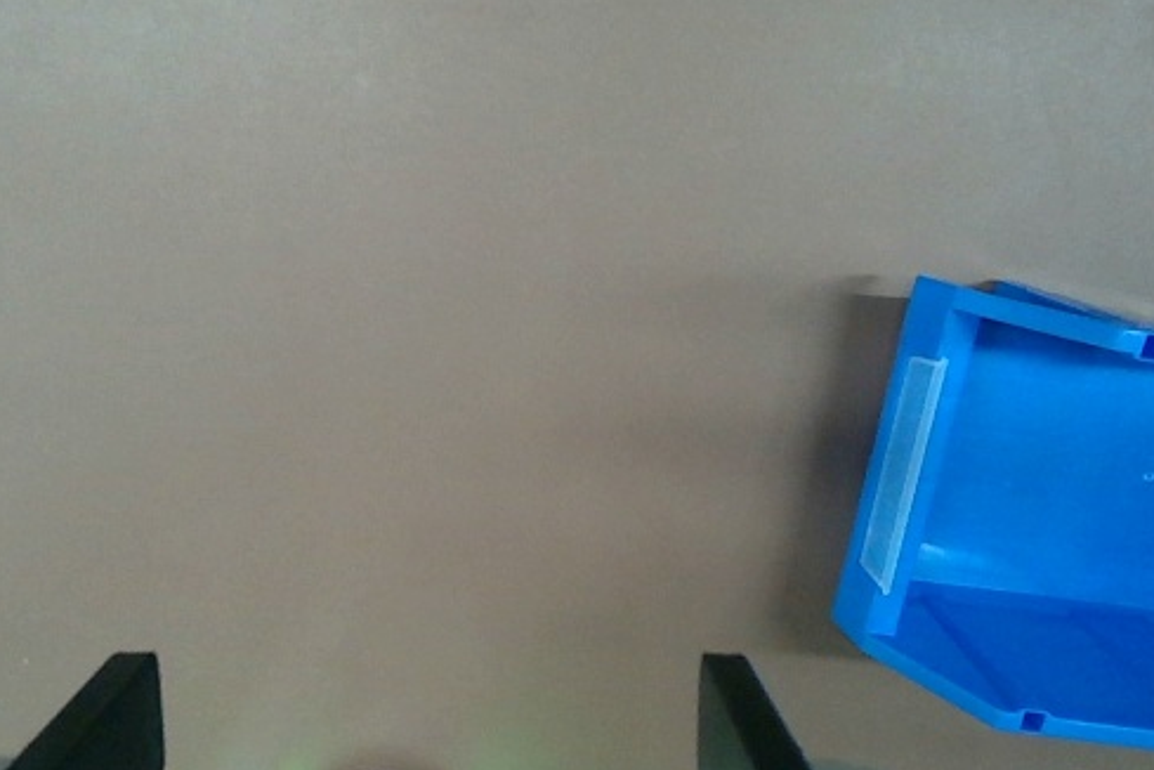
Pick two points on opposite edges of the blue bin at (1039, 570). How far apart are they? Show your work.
Physical size ≈ 24.4 cm
Opposite edges: (1029, 729), (1084, 308)
Size in the image = √((1084 − 1029)² + (729 − 308)²) = 425 px
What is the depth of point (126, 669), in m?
0.14
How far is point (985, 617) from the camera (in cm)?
61.9
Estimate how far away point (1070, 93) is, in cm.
56.9
